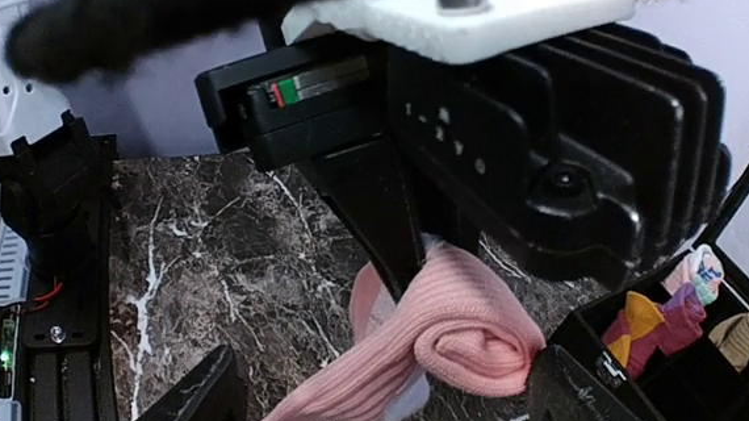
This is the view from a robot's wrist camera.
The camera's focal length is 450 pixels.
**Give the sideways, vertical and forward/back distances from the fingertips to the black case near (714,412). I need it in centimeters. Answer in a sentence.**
The end effector reaches the black case near (714,412) with its fingertips after moving 30 cm to the right, 26 cm down and 9 cm forward.

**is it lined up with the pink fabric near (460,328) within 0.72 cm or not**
No.

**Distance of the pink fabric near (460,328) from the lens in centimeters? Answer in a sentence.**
The pink fabric near (460,328) sits 10 cm from the camera.

